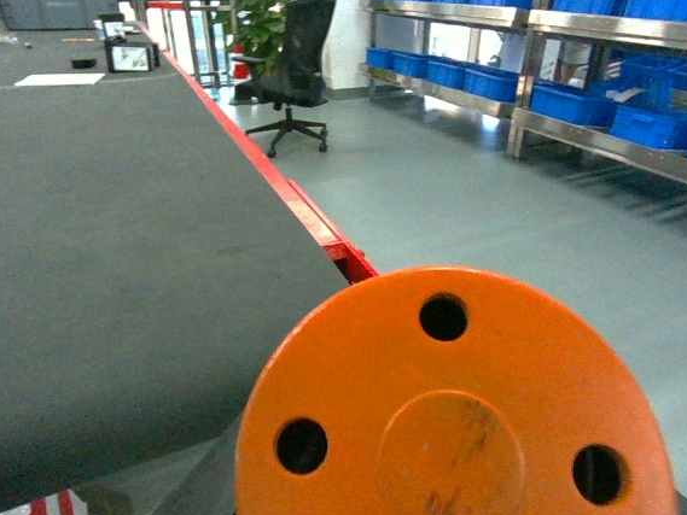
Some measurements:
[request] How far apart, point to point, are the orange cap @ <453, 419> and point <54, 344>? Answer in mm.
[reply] 470 mm
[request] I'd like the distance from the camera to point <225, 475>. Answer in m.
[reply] 0.075 m
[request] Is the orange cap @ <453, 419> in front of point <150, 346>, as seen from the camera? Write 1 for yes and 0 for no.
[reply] 1
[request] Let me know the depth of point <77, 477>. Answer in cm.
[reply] 39.5 cm
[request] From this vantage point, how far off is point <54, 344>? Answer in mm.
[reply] 444 mm
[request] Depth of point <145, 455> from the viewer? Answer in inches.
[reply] 16.2 in
